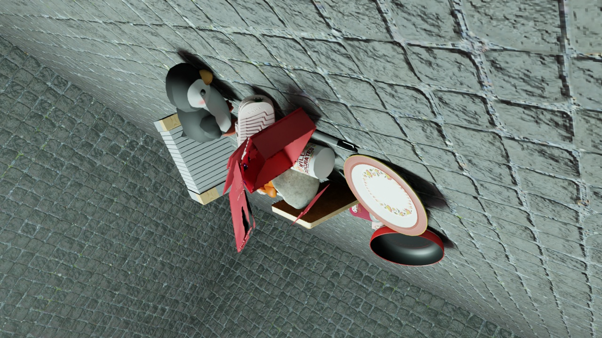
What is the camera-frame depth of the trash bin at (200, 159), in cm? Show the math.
Opposite edges: (174, 113), (218, 198)
Physical size parallel to the image plane ≈ 26.5 cm
Size in pixels = sqrt((218 - 174)^2 + (198 - 113)^2) = 96 px
Focal length ≈ 430 px
Distance from the camera = focal length * physical size / size in pixels = 430 * 26.5 / 96 = 118.7 cm
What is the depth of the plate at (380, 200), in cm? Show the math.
Opposite edges: (348, 157), (423, 232)
Physical size parallel to the image plane ≈ 23.5 cm
Size in pixels = sqrt((423 - 348)^2 + (232 - 157)^2) = 106 px
Distance from the camera = focal length * physical size / size in pixels = 430 * 23.5 / 106 = 95.3 cm
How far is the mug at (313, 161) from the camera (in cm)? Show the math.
Opposite edges: (299, 156), (333, 168)
Physical size parallel to the image plane ≈ 8.6 cm
Size in pixels = sqrt((333 - 299)^2 + (168 - 156)^2) = 36 px
Distance from the camera = focal length * physical size / size in pixels = 430 * 8.6 / 36 = 102.7 cm
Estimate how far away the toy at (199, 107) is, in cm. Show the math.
Opposite edges: (182, 62), (215, 139)
Physical size parallel to the image plane ≈ 18.7 cm
Size in pixels = sqrt((215 - 182)^2 + (139 - 62)^2) = 84 px
Distance from the camera = focal length * physical size / size in pixels = 430 * 18.7 / 84 = 95.7 cm
